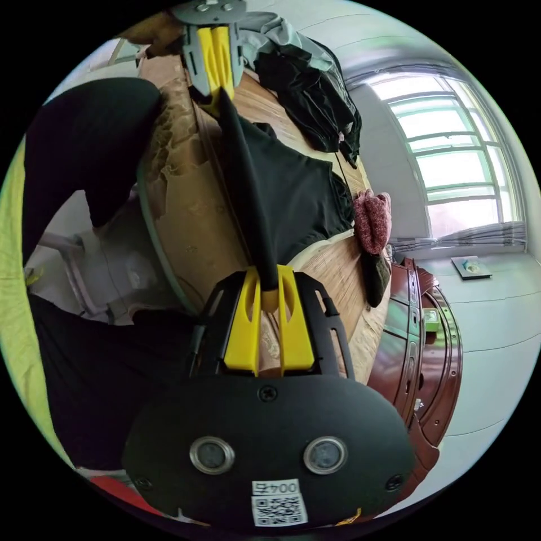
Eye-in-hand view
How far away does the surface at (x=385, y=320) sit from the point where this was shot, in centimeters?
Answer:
73.7 centimeters
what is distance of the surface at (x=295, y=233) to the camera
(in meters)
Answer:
0.306 meters
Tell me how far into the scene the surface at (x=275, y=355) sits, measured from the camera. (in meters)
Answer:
0.268 meters
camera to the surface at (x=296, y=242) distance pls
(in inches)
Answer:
12.0 inches
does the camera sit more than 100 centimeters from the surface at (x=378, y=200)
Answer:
no
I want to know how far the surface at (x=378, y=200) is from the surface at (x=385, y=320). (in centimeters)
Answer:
64.7 centimeters
